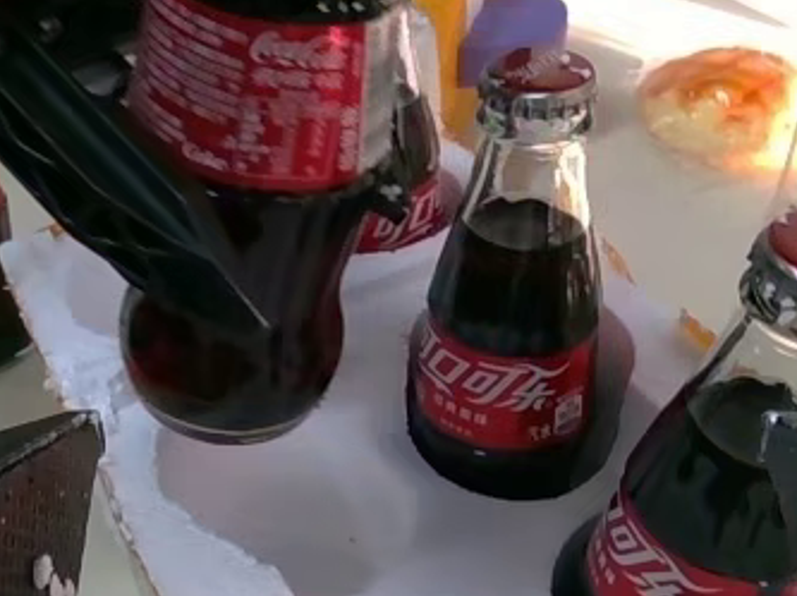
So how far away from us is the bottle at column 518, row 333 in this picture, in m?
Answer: 0.252 meters
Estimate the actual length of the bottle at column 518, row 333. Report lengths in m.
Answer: 0.125 meters
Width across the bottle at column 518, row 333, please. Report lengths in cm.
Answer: 4.4 centimeters
